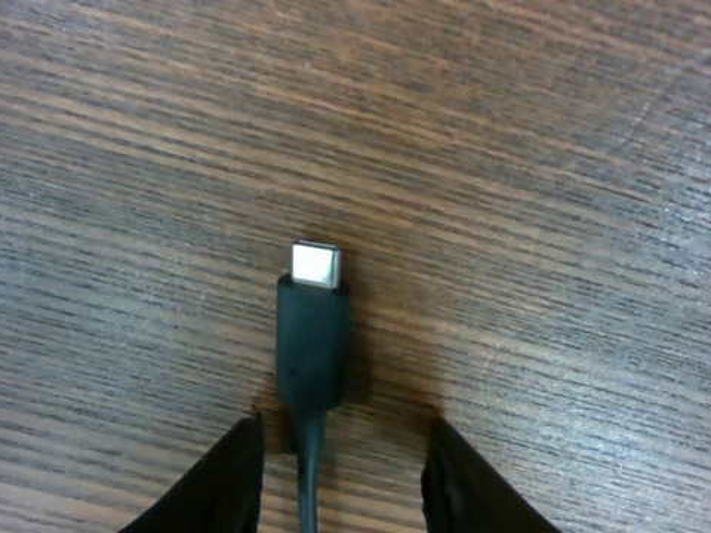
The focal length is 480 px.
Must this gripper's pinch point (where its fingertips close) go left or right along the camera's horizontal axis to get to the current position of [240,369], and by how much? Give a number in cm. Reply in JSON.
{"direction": "left", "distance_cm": 1.9}

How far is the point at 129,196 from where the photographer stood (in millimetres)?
76

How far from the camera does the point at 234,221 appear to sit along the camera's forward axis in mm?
77

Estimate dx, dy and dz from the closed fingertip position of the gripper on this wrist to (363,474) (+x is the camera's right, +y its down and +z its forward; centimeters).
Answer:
(0.4, 0.8, 0.3)

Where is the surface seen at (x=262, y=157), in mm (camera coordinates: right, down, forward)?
(-14, -17, 73)

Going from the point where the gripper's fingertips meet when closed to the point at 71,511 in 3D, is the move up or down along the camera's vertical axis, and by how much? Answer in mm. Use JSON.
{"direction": "down", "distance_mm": 21}

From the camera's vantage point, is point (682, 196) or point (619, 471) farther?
point (619, 471)

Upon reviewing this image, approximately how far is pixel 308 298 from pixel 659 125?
5.7cm

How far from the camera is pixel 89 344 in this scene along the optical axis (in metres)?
0.088

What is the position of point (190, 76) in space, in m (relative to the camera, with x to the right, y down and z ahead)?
(-0.024, -0.027, 0.068)

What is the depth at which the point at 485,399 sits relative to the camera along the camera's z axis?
0.089m

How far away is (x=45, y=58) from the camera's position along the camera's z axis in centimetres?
6.8

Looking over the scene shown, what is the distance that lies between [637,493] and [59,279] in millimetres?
118

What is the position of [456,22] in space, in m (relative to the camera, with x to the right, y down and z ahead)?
(0.014, -0.033, 0.065)

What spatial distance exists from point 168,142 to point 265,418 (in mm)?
54

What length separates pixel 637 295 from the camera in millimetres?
80

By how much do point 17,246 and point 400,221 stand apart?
0.066 metres

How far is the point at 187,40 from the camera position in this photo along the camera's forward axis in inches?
2.62

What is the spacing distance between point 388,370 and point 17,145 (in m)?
0.072

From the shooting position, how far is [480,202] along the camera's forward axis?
7.5 cm

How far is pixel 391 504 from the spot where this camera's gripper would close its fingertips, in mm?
20

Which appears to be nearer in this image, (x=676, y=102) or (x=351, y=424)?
(x=676, y=102)

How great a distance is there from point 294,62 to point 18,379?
0.081 meters

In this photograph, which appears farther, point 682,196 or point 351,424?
point 351,424

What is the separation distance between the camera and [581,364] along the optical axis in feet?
0.281
